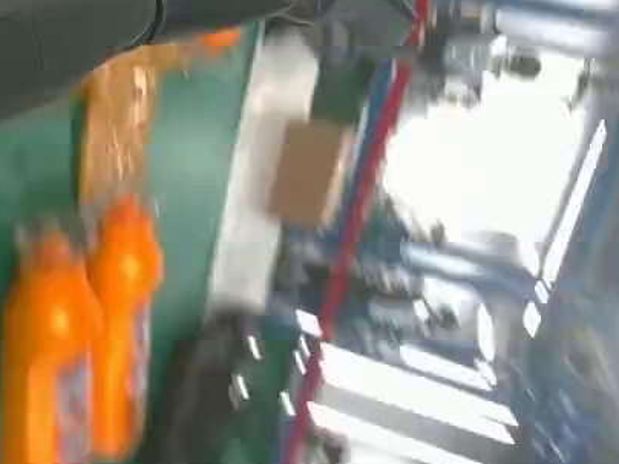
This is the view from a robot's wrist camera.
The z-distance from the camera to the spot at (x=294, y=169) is 49.1 inches.
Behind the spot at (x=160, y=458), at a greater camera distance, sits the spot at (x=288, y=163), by 12.6 inches.
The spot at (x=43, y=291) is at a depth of 18.2 inches.
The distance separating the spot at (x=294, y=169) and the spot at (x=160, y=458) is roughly 22.6 inches.
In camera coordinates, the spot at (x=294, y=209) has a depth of 49.4 inches.
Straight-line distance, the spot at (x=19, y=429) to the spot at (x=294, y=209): 32.2 inches.
